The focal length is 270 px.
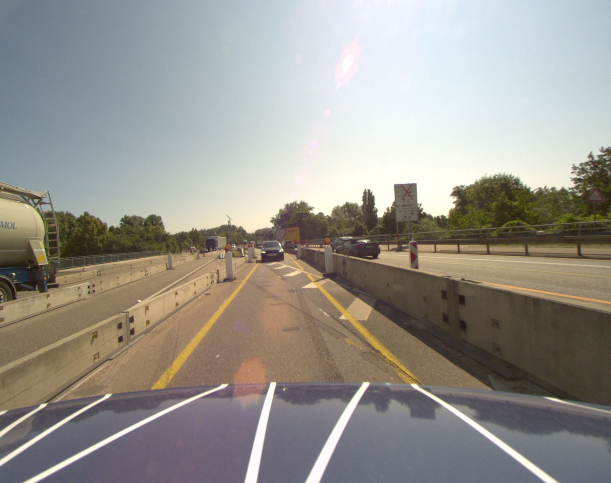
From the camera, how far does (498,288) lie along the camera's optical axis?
8.37 meters

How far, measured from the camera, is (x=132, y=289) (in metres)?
11.1

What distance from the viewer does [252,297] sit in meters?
8.22

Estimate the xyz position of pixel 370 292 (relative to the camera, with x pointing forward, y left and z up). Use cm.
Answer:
(734, -160, -131)

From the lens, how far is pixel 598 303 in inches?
250

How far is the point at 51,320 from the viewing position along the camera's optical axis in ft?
20.8

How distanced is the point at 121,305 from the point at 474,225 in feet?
89.3

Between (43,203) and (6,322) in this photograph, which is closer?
(6,322)

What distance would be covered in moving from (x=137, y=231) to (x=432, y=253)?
72033mm

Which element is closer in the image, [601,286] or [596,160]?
[601,286]

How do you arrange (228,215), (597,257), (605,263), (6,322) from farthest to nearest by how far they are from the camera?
(228,215)
(597,257)
(605,263)
(6,322)

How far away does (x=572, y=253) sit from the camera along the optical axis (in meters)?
14.6

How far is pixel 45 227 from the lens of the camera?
348 inches

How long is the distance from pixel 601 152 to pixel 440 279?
71.4ft

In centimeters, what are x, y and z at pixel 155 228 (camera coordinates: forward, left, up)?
(7210, 4226, 352)

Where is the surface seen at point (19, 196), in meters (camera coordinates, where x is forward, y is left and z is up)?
(7.45, 8.83, 1.39)

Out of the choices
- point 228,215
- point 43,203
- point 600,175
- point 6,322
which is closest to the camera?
point 6,322

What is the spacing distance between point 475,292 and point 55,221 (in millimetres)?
13798

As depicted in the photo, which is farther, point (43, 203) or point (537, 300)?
point (43, 203)

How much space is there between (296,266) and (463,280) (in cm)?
1065

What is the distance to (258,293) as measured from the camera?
892cm

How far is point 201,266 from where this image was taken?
22074 mm

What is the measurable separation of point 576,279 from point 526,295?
317cm
